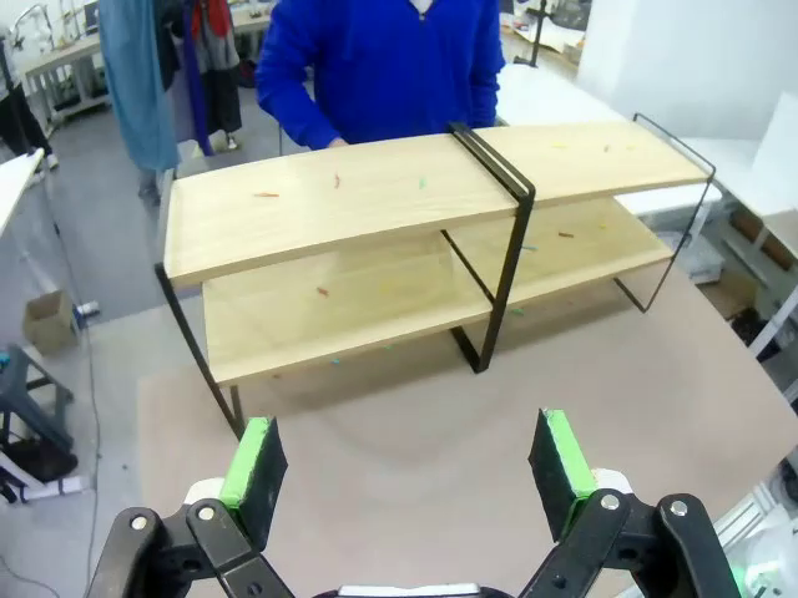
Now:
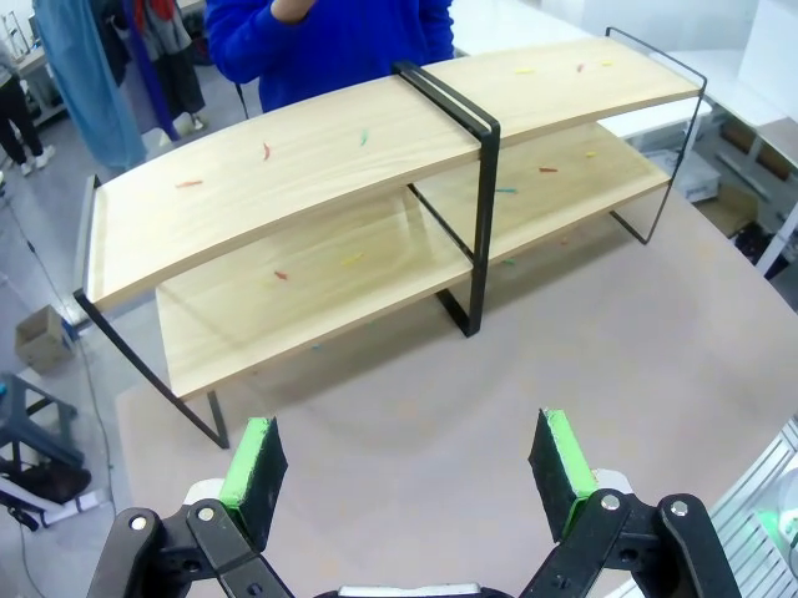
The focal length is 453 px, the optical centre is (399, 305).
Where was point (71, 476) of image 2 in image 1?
[58, 458]
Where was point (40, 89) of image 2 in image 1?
[83, 77]
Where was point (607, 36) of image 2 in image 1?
[634, 121]
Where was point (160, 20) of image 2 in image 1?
[213, 35]
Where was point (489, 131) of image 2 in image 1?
[526, 193]
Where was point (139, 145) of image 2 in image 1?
[174, 152]
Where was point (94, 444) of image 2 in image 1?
[85, 431]
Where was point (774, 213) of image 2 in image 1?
[772, 301]
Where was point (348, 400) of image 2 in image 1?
[362, 414]
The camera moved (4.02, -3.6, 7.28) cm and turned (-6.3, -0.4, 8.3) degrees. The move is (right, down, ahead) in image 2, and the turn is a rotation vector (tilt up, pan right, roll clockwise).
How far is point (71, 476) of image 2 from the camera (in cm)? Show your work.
In image 1: (58, 458)
Lens distortion: too large to triangulate
Depth by eye ≈ 130.9 cm
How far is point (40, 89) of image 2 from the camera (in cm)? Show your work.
In image 1: (83, 77)
Lens distortion: too large to triangulate
Depth by eye ≈ 296.1 cm
